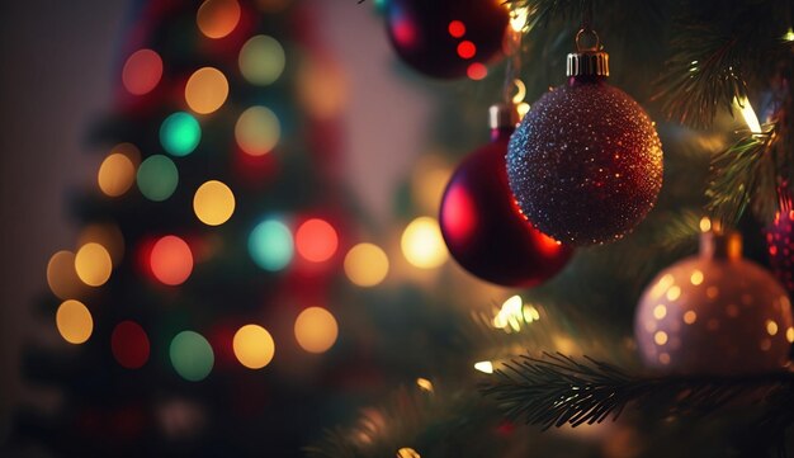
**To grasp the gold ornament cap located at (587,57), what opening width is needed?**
0.6in.

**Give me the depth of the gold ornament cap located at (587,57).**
21.9in.

